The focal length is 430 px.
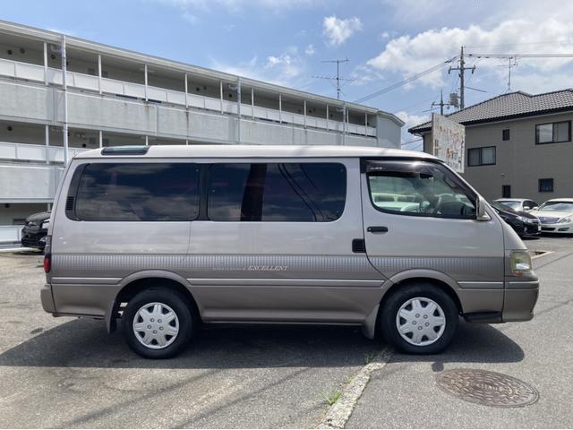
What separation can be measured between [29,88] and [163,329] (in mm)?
14838

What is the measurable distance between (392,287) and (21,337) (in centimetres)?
414

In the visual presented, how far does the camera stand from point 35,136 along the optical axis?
55.9ft

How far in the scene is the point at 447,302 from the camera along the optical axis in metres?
4.01

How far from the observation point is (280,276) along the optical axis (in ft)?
13.1

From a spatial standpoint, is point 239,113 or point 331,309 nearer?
point 331,309

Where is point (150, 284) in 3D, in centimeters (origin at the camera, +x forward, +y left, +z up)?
(418, 133, -68)

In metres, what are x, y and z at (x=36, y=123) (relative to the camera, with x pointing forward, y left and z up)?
(15.52, 9.14, 3.35)

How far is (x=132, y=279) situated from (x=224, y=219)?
104cm

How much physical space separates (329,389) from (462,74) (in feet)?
130

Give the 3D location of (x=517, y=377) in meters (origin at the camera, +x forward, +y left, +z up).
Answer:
(3.59, -1.95, -1.37)

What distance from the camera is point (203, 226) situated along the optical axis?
159 inches

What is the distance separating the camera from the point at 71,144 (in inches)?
711

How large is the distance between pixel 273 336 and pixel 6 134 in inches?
641

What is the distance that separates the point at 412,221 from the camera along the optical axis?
3.98 m

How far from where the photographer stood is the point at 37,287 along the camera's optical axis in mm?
7633

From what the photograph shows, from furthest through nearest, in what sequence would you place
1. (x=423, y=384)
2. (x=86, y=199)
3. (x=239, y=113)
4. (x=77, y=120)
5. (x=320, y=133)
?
(x=320, y=133)
(x=239, y=113)
(x=77, y=120)
(x=86, y=199)
(x=423, y=384)

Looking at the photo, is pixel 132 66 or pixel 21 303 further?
pixel 132 66

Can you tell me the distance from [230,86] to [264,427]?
2088 centimetres

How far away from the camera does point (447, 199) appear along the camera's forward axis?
4094mm

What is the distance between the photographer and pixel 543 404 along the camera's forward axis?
3109mm

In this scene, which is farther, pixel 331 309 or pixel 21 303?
pixel 21 303

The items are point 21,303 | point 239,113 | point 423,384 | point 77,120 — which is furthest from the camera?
point 239,113
